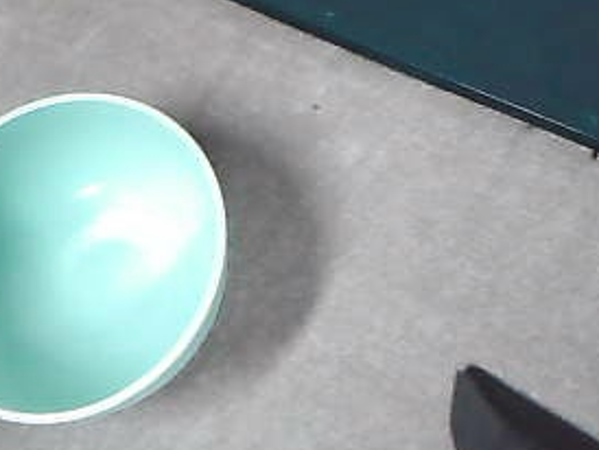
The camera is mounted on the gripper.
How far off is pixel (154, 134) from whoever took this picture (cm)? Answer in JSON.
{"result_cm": 35.4}
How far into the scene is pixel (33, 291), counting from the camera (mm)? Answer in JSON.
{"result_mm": 383}
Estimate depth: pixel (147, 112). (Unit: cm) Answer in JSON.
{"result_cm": 34.5}
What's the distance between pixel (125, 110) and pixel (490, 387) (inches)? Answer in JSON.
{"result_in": 10.0}
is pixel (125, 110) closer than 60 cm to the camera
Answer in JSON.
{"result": true}
